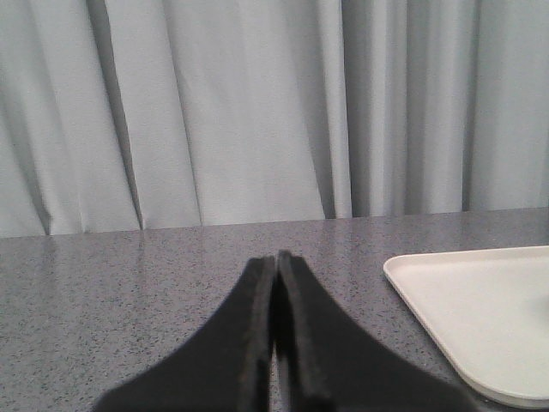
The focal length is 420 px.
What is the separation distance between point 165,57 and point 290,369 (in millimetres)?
573

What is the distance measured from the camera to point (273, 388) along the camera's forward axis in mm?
284

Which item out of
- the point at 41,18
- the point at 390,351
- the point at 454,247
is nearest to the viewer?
the point at 390,351

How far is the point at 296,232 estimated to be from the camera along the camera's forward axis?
59.0cm

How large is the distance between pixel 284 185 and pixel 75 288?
1.036ft

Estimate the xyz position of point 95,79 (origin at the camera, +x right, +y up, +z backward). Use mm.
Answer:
(-251, 150, -593)

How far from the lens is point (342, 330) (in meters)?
0.077

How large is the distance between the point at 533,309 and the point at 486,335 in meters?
0.063

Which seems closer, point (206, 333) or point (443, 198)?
point (206, 333)

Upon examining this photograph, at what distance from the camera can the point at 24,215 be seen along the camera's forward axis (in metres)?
0.633

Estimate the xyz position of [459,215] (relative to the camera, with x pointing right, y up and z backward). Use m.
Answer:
(0.274, -0.043, -0.629)

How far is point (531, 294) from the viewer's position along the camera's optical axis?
37.4 centimetres

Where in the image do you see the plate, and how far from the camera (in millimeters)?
(480, 312), 349 millimeters

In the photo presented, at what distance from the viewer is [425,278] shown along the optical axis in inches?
16.42

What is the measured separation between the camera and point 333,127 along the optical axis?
2.067 ft

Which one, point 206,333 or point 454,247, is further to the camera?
point 454,247

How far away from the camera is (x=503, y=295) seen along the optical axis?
0.376m

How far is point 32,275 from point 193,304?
222 millimetres
